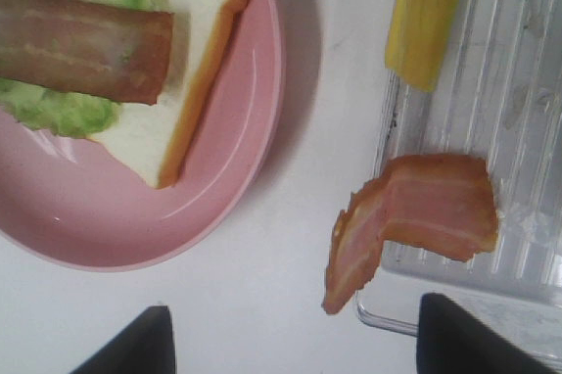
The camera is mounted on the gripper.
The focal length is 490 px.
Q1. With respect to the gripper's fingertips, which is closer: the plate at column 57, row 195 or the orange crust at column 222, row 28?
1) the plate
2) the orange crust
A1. 2)

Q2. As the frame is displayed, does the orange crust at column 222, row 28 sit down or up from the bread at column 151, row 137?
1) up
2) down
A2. 1)

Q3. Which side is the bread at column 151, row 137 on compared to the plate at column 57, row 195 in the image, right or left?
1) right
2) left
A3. 1)

